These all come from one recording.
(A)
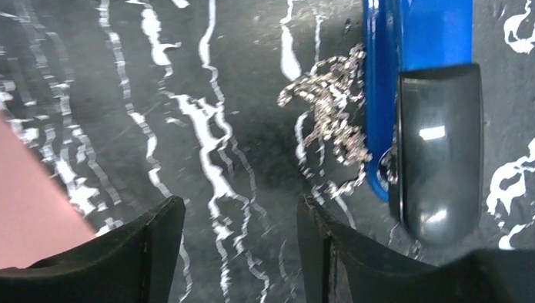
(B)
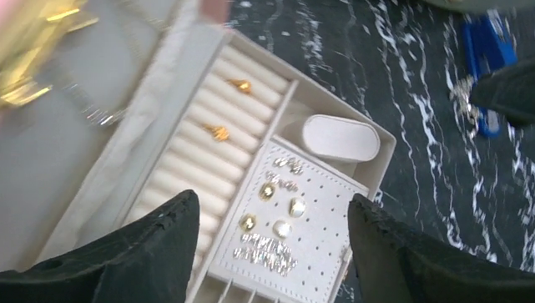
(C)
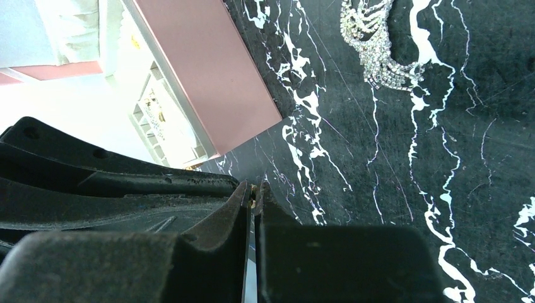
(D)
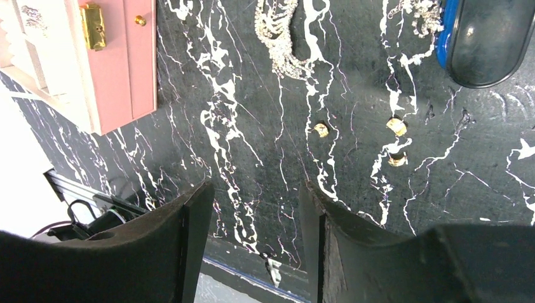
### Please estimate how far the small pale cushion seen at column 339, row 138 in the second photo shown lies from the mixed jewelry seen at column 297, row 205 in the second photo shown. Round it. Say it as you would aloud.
Seven centimetres

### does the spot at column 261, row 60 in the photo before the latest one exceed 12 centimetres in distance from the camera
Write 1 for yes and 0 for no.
1

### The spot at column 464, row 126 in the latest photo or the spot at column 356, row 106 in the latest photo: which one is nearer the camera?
The spot at column 464, row 126 in the latest photo

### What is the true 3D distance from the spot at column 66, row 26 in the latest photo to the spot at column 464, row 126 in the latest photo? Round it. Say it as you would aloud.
Thirty-one centimetres

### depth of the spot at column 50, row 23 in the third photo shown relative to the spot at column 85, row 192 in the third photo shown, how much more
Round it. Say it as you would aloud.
Thirteen centimetres

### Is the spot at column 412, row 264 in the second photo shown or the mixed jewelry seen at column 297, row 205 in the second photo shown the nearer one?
The spot at column 412, row 264 in the second photo shown

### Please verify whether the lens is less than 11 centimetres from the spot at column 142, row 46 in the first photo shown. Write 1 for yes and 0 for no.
0

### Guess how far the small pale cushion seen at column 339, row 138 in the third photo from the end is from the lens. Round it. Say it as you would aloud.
Twenty-nine centimetres

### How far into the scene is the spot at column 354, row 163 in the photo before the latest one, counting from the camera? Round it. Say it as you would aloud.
Twenty-three centimetres

